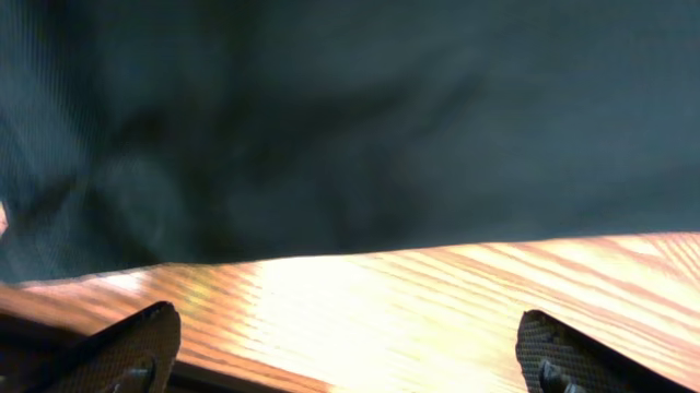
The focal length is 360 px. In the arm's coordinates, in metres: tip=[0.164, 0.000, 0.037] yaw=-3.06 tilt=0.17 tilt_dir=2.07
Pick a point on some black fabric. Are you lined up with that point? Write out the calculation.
Black fabric: at (232, 131)
Spot straight below the gripper: (340, 210)
Gap right in the image ≈ -0.034 m
Gap up in the image ≈ 0.034 m
Image right, in the arm's axes = (cos(yaw), sin(yaw)) = (cos(-3.06), sin(-3.06)) = (-0.997, -0.082)
Image up, in the arm's axes = (-sin(yaw), cos(yaw)) = (0.082, -0.997)
Move = gap right × image right + gap up × image up = -0.034 × (-0.997, -0.082) + 0.034 × (0.082, -0.997) = (0.037, -0.031) m
New position = tip + move = (0.164, 0.000) + (0.037, -0.031) = (0.201, -0.031) m
Distance to move = √(0.037² + (-0.031)²) = 0.048 m
Lined up (within 0.02 m)? 0.048 ≥ 0.02, so no
